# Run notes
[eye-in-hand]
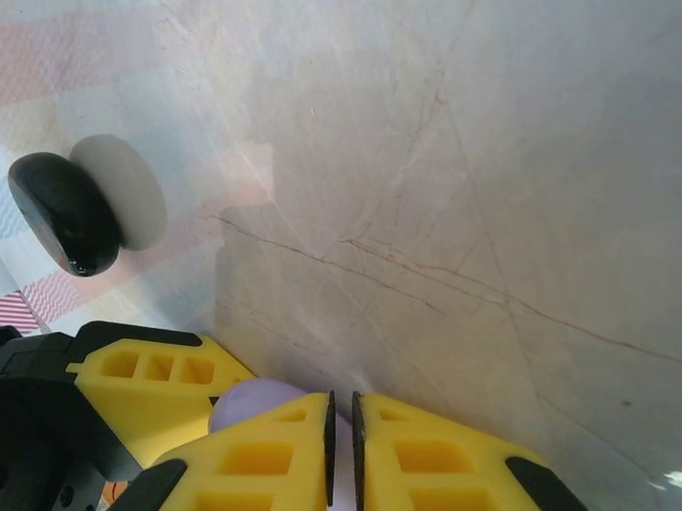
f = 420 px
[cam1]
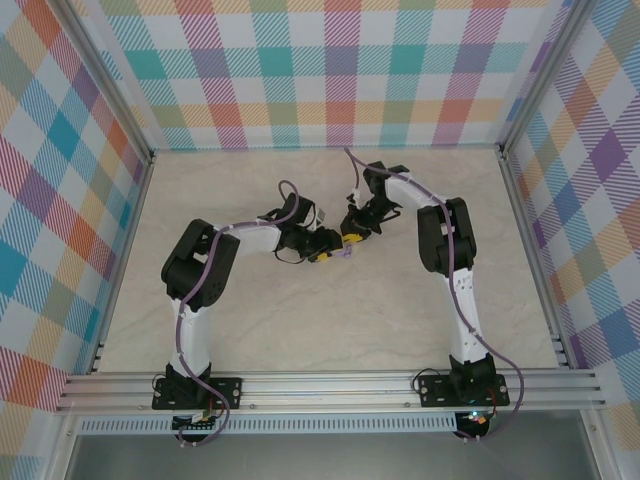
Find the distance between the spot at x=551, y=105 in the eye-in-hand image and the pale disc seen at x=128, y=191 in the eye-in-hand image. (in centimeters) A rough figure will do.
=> 13cm.
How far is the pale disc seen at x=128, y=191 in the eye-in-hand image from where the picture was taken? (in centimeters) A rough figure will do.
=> 14cm.
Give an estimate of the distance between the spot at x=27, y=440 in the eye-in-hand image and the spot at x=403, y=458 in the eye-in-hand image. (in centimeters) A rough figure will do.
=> 12cm.
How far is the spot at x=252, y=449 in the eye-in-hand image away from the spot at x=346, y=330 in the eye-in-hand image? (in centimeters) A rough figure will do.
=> 3cm.
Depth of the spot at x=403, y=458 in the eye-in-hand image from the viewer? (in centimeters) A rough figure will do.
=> 7cm.
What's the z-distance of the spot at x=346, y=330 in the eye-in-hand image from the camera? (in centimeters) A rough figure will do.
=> 9cm.
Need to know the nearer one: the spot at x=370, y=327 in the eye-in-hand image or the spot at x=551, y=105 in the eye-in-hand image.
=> The spot at x=551, y=105 in the eye-in-hand image.
